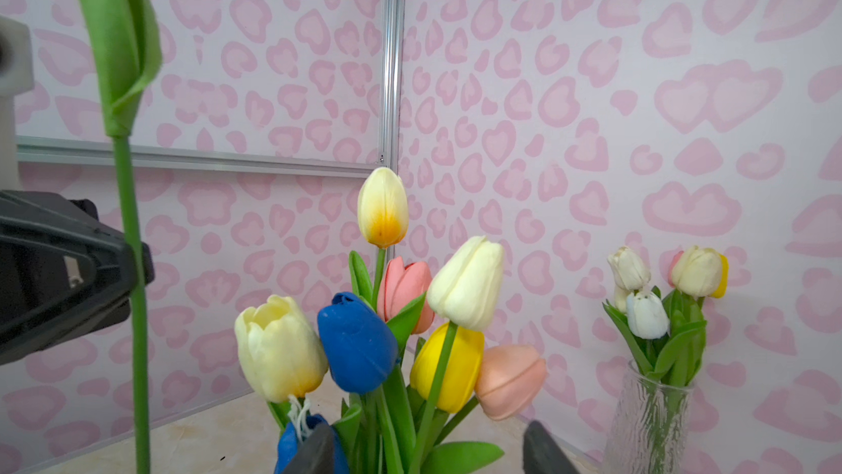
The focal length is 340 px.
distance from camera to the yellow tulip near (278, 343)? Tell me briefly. In camera coordinates, the yellow tulip near (278, 343) has a depth of 139 mm.
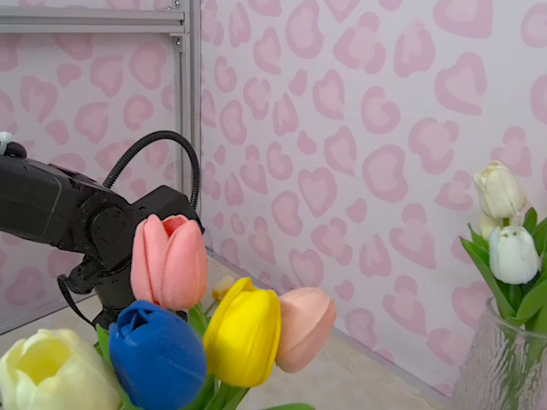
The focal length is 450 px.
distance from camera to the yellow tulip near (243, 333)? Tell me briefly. In camera coordinates, the yellow tulip near (243, 333) has a depth of 201 mm.
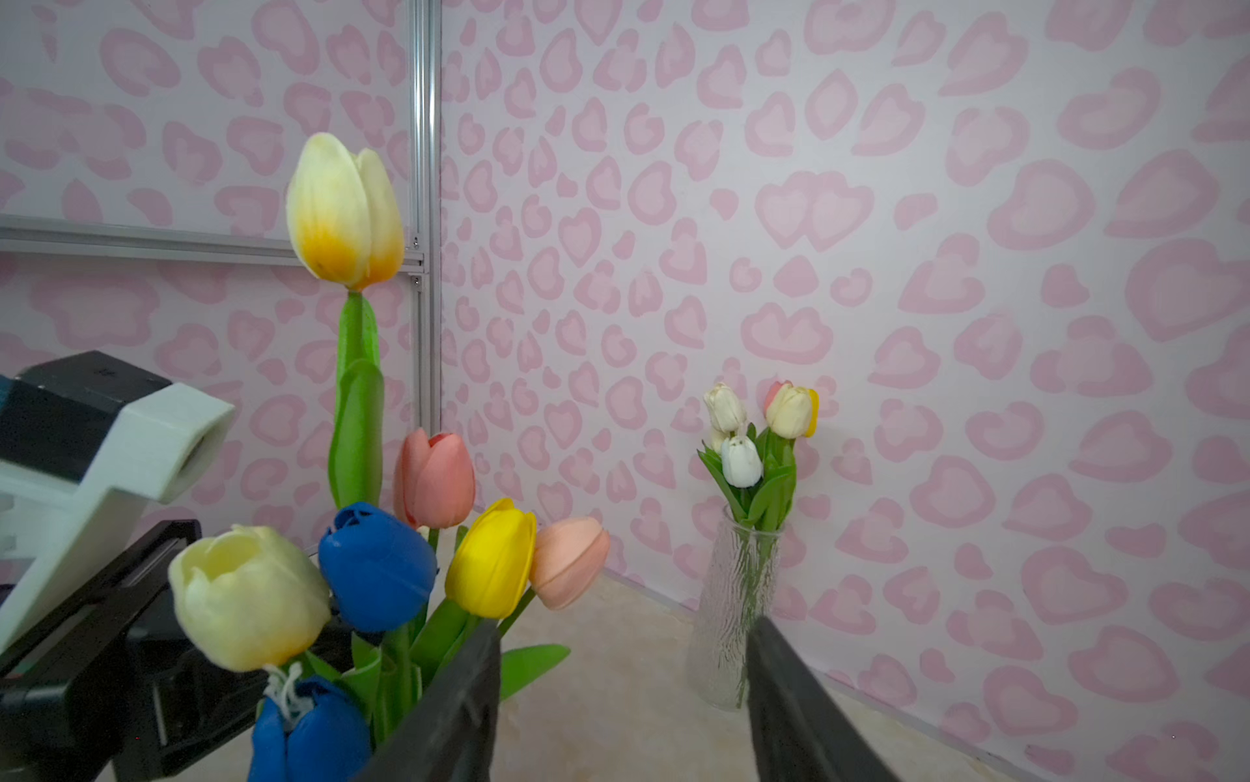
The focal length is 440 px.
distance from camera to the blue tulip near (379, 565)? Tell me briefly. In camera coordinates, the blue tulip near (379, 565) has a depth of 148 mm.
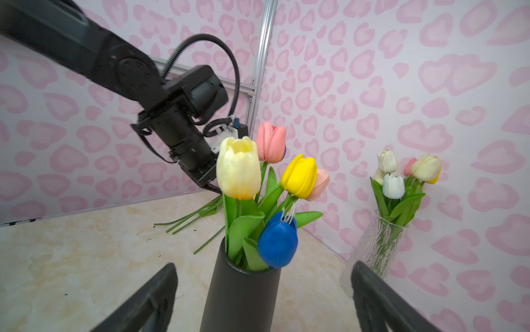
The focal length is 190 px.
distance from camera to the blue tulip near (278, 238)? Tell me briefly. In camera coordinates, the blue tulip near (278, 238) has a depth of 143 mm.
